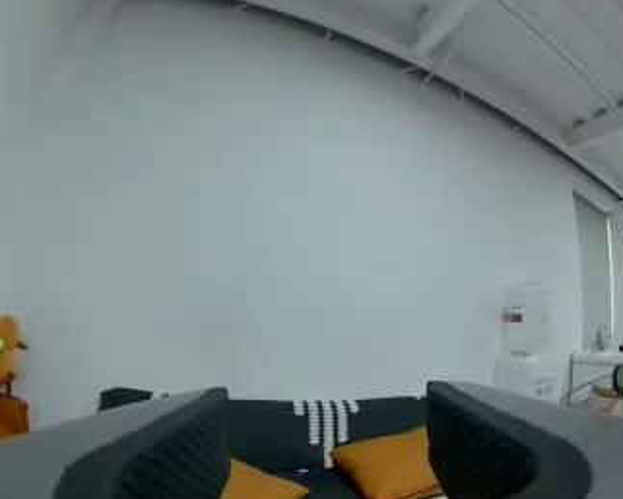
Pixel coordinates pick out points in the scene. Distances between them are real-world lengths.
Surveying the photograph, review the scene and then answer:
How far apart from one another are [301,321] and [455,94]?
6.306ft

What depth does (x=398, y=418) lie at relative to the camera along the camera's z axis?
47.96 inches

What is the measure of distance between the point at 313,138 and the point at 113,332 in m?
1.25

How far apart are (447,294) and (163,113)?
1714 millimetres

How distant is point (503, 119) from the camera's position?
6.570 feet

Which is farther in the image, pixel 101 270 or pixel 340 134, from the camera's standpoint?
pixel 340 134

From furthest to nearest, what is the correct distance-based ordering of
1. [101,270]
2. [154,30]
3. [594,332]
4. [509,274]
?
[594,332] > [509,274] > [154,30] > [101,270]

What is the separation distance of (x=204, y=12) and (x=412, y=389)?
2363mm

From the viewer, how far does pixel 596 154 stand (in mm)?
2159

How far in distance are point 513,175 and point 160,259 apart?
2357mm

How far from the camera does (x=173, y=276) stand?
3.727 ft

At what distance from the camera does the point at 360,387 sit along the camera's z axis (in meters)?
1.28

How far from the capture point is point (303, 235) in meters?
1.33

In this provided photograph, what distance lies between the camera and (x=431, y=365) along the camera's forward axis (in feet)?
4.63

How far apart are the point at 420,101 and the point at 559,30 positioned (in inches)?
41.62

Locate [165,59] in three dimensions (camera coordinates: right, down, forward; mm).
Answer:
(-754, -961, 1268)

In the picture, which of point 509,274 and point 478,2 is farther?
point 509,274

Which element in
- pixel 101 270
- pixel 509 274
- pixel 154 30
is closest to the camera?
pixel 101 270

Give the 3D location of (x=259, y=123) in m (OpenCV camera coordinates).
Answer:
(-0.261, -0.614, 1.359)

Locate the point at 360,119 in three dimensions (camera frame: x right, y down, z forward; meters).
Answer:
(0.265, -0.733, 1.546)

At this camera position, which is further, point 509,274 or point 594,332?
point 594,332

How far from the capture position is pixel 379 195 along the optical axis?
149.1 centimetres

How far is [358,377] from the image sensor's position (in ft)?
4.22
